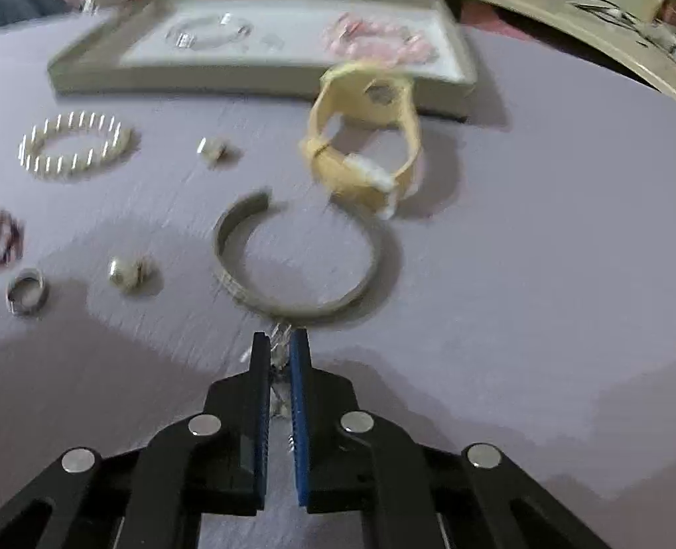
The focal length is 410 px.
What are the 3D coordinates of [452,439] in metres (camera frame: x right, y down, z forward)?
(0.040, 0.055, 0.126)

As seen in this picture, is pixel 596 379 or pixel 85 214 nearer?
pixel 596 379

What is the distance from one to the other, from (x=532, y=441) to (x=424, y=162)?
0.473 ft

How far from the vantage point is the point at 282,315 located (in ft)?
0.48

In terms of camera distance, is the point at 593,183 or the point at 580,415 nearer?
the point at 580,415

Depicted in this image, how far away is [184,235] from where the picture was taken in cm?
16.7

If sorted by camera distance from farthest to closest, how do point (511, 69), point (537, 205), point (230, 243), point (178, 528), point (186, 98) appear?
point (511, 69) → point (186, 98) → point (537, 205) → point (230, 243) → point (178, 528)

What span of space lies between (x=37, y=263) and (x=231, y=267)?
0.09 metres

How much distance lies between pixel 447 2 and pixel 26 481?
848mm

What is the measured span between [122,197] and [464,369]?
17.0 cm

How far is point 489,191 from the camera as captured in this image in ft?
0.65

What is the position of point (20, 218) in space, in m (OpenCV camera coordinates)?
(-0.164, -0.027, 0.165)

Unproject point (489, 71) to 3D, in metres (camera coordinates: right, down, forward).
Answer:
(0.127, -0.157, 0.283)

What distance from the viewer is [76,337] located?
13.4cm

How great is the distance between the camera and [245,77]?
8.53 inches

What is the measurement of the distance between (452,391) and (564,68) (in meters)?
0.34

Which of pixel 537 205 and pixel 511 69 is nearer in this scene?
pixel 537 205

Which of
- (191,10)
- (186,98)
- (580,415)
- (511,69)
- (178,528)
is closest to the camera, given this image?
(178,528)

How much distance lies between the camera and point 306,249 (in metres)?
0.17

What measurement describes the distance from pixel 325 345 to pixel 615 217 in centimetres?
18.2

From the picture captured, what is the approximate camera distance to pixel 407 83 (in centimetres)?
18.9

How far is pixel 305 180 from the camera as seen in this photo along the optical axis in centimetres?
19.1

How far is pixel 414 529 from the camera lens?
55 mm
